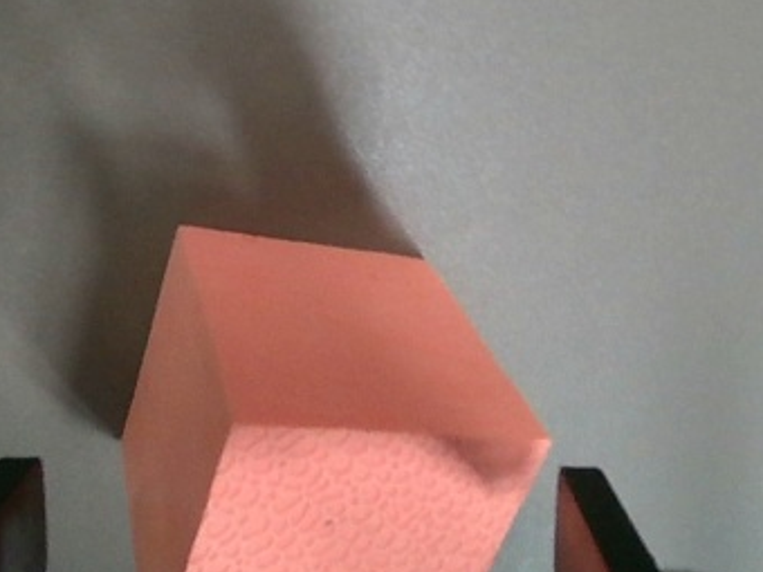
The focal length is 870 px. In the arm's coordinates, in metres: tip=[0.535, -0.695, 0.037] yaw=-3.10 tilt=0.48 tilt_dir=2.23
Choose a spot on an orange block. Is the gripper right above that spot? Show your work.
Orange block: at (331, 494)
Where the gripper would land: (302, 508)
Offset right in the image ~ 0.002 m
Offset up in the image ~ 0.021 m
Image right, in the arm's axes = (cos(yaw), sin(yaw)) = (cos(-3.10), sin(-3.10)) = (-0.999, -0.042)
Image up, in the arm's axes = (-sin(yaw), cos(yaw)) = (0.042, -0.999)
Move = offset right * image right + offset up * image up = 0.002 * (-0.999, -0.042) + 0.021 * (0.042, -0.999) = (-0.001, -0.021) m
New position = tip + move = (0.535, -0.695) + (-0.001, -0.021) = (0.534, -0.716) m
Distance to move = sqrt((-0.001)**2 + (-0.021)**2) = 0.021 m
Lined up (within 0.02 m)? 0.021 >= 0.02, so no
